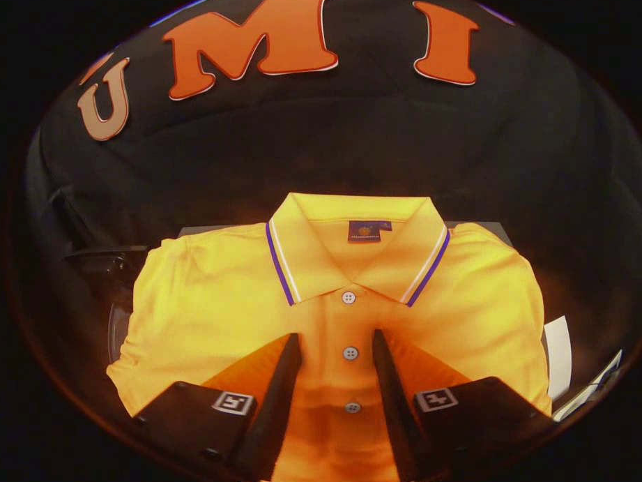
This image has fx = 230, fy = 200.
Along the camera's viewing axis, the yellow polo shirt at (330, 317) is fifteen centimetres out.
The direct distance between the yellow polo shirt at (330, 317) and the spot at (478, 167) works out to sixty-four centimetres.
The estimated distance from the spot at (427, 340) to the spot at (463, 361) is three centimetres.
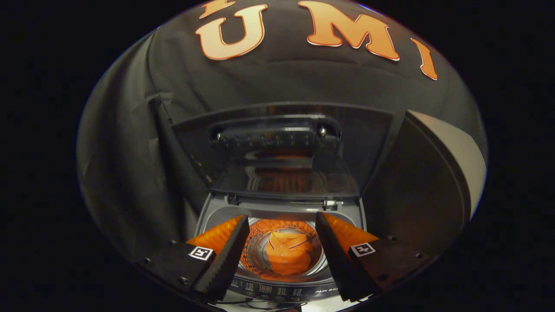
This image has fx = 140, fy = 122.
Along the camera's viewing axis, the grey washing machine at (278, 207) is thirty centimetres out.
The direct distance between the spot at (263, 96) and the grey washing machine at (278, 207) works out to forty-seven centimetres.
The estimated distance from the spot at (341, 187) to the spot at (218, 133) is twenty-five centimetres.
